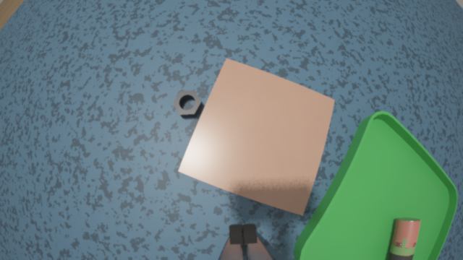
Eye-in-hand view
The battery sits 5.8 in from the gripper's fingertips.
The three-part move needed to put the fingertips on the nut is 1.7 in to the left, 3.3 in up and 2.2 in forward.
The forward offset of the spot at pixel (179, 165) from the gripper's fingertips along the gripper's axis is 1.2 in.
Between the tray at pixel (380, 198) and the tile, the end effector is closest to the tile.
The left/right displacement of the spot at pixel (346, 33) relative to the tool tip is 4.8 in to the right.
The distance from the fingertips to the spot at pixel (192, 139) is 3.0 in.
